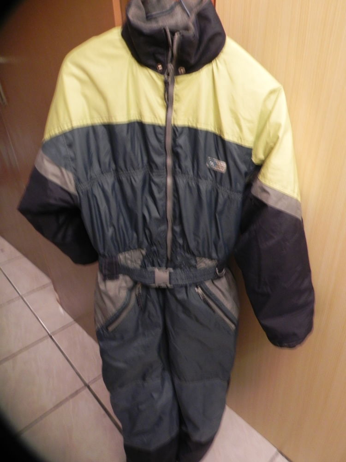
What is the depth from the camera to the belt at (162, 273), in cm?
86.5
